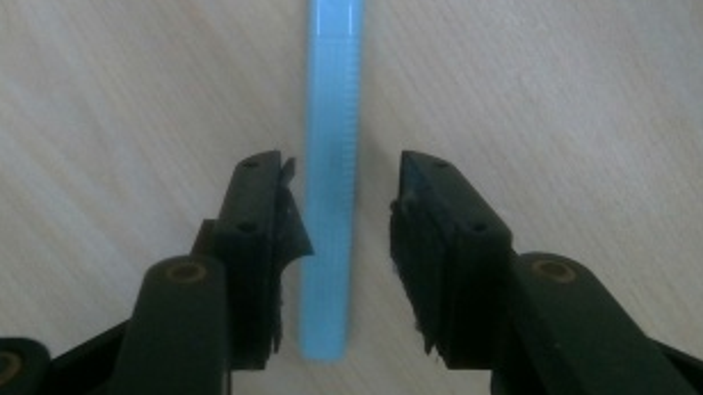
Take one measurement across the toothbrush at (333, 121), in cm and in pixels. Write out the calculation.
True size ≈ 1.3 cm
Opposite edges: (306, 120), (357, 122)
Size in the image = √((357 − 306)² + (122 − 120)²) = 51 px
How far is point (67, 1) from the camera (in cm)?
12.8
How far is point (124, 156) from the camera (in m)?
0.138
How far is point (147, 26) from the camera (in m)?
0.129
